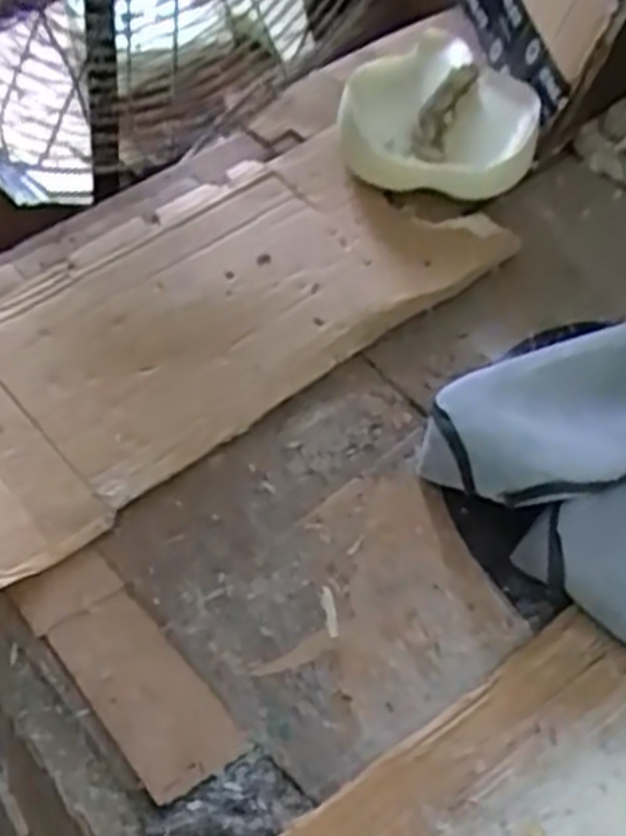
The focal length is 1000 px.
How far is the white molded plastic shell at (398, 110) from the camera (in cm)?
102.7
